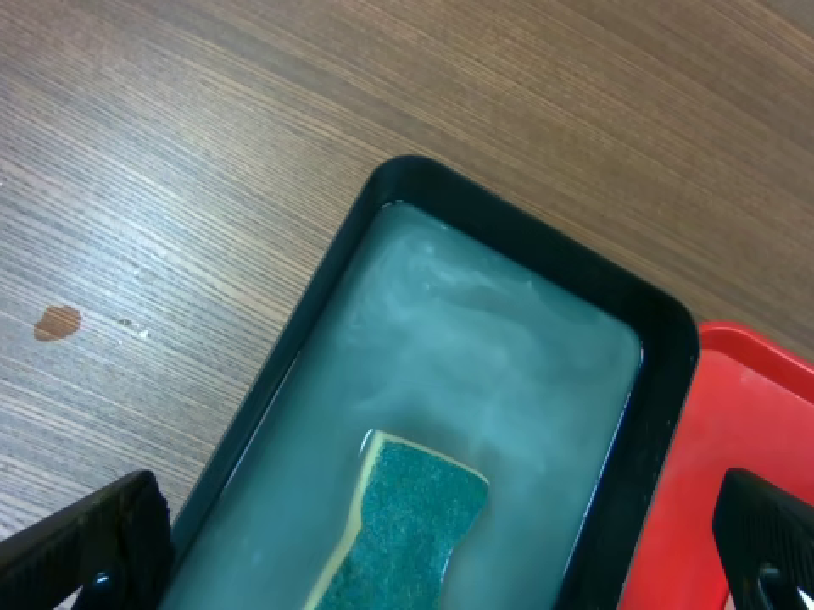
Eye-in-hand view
Query: From the viewpoint of someone looking out from the camera, is the red tray near [777, 421] on their right or left?
Result: right
Query: Which way, left or right, should you tell someone standing in front of the camera and facing it to turn so the red tray near [777, 421] is straight ahead?
Result: left
